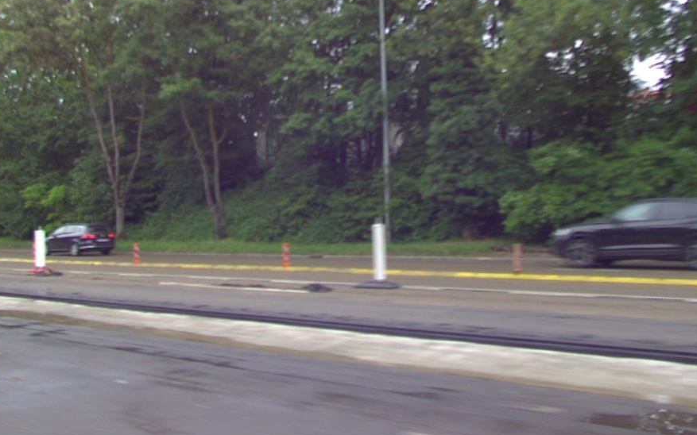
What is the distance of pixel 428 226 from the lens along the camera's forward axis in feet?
94.8

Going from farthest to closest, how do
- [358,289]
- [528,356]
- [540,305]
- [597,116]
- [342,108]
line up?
[342,108], [597,116], [358,289], [540,305], [528,356]

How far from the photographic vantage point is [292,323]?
1150cm

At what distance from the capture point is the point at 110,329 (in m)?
12.3

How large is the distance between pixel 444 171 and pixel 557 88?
652cm

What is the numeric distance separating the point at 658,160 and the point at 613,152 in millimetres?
3530

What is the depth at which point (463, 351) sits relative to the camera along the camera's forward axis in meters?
9.30

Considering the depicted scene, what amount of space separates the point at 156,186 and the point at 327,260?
692 inches

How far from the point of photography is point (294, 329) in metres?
11.3

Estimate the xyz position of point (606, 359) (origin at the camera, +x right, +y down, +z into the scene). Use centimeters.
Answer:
(268, 145, 843)

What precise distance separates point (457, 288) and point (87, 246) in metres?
23.3

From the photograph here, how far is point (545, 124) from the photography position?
95.9 ft

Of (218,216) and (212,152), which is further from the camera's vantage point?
(212,152)

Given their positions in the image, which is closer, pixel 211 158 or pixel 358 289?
pixel 358 289

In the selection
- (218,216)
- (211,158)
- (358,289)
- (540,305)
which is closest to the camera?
(540,305)

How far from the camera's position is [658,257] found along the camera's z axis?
758 inches

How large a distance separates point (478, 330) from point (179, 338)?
13.6ft

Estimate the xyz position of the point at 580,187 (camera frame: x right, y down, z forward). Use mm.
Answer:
(7909, -993, 27609)

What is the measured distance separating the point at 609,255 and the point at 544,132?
44.0 feet

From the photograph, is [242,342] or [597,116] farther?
[597,116]

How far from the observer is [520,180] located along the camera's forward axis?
26.5m

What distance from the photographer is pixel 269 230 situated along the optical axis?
33934mm

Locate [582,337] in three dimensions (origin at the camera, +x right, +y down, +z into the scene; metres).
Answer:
(2.71, 1.37, 9.40)
